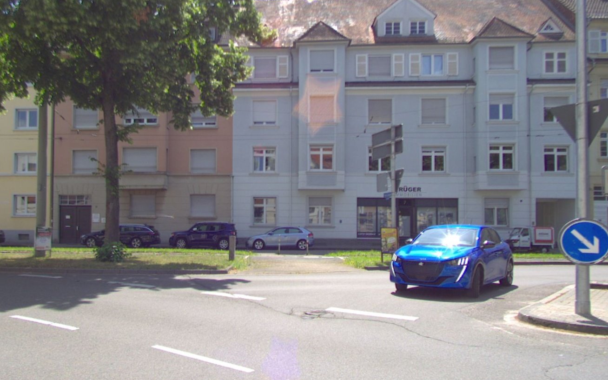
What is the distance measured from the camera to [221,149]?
31.9 meters

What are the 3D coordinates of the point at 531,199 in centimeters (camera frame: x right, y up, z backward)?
(1474, -69, -3257)

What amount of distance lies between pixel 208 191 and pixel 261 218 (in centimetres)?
410

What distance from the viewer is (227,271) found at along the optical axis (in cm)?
1270

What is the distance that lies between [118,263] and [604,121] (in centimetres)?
3269

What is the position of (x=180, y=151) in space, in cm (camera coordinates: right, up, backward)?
(-865, 261, -3170)

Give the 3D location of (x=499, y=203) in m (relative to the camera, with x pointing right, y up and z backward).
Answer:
(12.85, -0.92, -32.72)

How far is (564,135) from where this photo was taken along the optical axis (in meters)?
33.1

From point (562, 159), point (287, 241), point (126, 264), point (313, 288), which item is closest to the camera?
point (313, 288)

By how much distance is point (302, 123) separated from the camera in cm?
3144

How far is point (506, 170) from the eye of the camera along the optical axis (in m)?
31.8

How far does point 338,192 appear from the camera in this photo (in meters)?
32.0

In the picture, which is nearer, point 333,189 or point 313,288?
point 313,288

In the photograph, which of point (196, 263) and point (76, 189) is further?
point (76, 189)

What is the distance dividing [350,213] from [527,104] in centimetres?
1346

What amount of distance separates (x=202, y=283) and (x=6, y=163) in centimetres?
2815

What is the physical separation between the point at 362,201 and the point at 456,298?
76.7ft

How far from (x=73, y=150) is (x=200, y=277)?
82.4 ft

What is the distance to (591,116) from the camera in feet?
109

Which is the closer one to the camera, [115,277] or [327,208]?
[115,277]

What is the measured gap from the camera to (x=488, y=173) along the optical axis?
104 feet

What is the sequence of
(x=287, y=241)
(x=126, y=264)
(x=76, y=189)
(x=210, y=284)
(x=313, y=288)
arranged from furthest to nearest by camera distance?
1. (x=76, y=189)
2. (x=287, y=241)
3. (x=126, y=264)
4. (x=210, y=284)
5. (x=313, y=288)

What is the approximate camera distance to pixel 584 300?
8.89m
